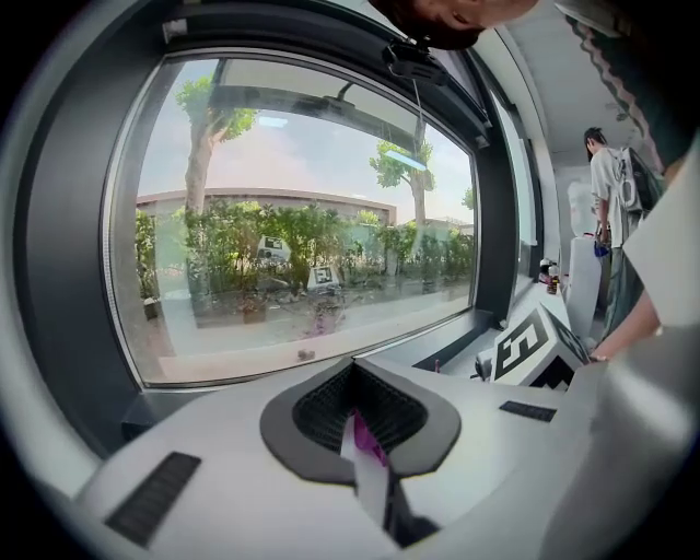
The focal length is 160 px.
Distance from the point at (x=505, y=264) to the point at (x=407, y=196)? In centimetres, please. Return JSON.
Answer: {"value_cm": 39.3}
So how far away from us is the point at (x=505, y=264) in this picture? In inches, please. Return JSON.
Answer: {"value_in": 15.9}
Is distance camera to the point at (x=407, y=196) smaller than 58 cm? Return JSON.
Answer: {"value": true}
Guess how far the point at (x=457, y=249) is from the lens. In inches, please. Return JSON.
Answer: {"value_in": 17.3}
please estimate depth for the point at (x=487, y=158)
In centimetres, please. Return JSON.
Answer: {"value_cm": 39.2}
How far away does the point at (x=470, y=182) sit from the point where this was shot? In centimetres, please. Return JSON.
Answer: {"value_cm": 45.1}
